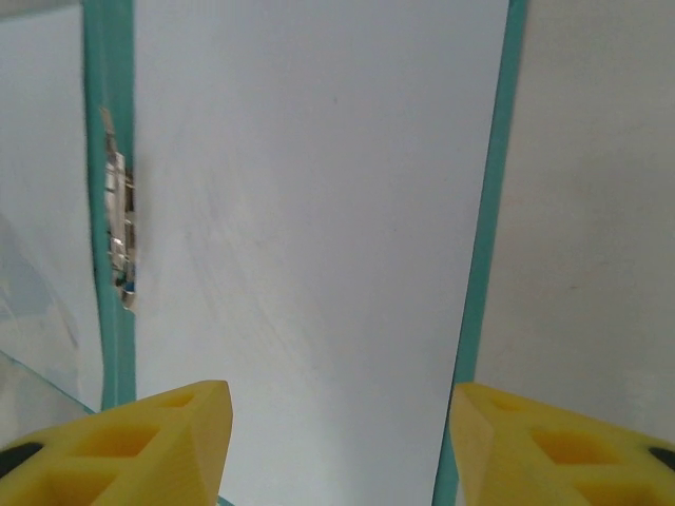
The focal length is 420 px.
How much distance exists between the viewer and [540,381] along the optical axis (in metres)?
0.149

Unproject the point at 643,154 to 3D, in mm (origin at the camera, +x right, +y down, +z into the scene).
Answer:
(94, -30, 125)

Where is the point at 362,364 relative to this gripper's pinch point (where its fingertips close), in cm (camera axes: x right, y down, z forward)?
(1.1, 1.7, 9.5)

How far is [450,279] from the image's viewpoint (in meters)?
0.162

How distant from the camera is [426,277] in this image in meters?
0.167

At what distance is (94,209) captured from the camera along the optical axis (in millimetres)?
293

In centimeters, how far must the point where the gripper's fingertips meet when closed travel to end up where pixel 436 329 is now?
8.4

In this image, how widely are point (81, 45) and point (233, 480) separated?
299 millimetres

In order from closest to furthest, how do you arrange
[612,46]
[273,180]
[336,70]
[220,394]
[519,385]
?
[220,394] → [612,46] → [519,385] → [336,70] → [273,180]

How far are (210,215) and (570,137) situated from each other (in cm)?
17.5

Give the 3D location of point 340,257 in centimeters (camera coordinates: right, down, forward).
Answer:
(0.2, 0.2, 18.8)

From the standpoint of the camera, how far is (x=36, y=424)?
1.339 ft

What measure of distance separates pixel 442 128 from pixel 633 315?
90 mm

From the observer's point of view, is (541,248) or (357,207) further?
(357,207)

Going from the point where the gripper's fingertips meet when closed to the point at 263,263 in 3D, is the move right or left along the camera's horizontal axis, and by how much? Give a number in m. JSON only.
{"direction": "left", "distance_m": 0.038}

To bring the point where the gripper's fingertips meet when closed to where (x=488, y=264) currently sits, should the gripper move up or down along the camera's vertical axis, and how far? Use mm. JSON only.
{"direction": "up", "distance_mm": 30}

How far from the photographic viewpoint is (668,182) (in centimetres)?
12.3

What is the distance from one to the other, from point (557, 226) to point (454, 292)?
0.145ft

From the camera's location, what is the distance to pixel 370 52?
168 mm

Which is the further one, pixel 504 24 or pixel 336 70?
pixel 336 70

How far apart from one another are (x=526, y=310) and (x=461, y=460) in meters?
0.078

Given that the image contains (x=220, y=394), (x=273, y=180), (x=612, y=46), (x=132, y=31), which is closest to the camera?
(x=220, y=394)

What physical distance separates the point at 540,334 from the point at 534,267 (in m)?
0.024

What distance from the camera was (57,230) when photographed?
328 millimetres

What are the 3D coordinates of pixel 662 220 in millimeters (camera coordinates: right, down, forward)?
(99, -10, 125)

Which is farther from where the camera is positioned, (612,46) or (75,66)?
(75,66)

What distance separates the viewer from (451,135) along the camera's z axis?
155mm
